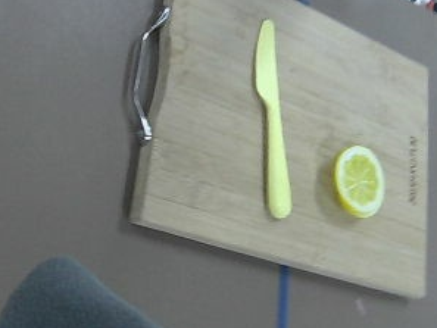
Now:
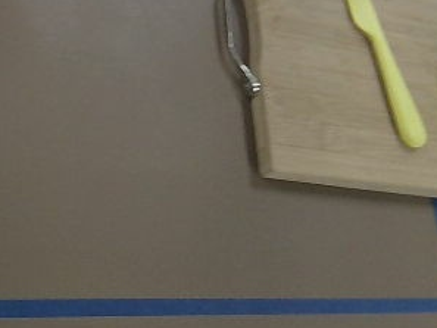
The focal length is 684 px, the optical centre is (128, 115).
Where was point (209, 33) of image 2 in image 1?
[117, 73]
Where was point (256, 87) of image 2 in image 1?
[148, 136]
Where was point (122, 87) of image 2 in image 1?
[20, 112]
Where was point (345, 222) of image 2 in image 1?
[197, 275]
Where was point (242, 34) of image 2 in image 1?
[149, 82]
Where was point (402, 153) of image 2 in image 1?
[264, 221]
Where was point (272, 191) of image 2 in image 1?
[137, 237]
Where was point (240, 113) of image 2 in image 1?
[127, 157]
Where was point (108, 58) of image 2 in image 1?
[13, 81]
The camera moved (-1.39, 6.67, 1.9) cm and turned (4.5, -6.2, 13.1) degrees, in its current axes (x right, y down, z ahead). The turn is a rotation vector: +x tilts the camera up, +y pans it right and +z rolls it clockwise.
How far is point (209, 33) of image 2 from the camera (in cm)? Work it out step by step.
Match in image 1: (117, 73)
Lens distortion: small
With the camera's turn undone = (117, 73) rotated by (-4.5, 6.2, -13.1) degrees = (187, 121)
Disparity in y = 121 - 33 = 88 px
Pixels from centre = 121 - 115 = 6 px
Depth = (focal length * move down - pixels from centre * move ahead) / disparity = (684 * 6.67 - 6 * 1.9) / 88 = (4562.28 - 11.4) / 88 = 4550.88 / 88 = 51.7 cm
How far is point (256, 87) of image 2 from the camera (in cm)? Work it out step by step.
Match in image 1: (148, 136)
Lens distortion: small
With the camera's turn undone = (148, 136) rotated by (-4.5, 6.2, -13.1) degrees = (233, 176)
Disparity in y = 176 - 87 = 89 px
Pixels from centre = 176 - 115 = 61 px
Depth = (focal length * move down - pixels from centre * move ahead) / disparity = (684 * 6.67 - 61 * 1.9) / 89 = (4562.28 - 115.9) / 89 = 4446.38 / 89 = 50.0 cm
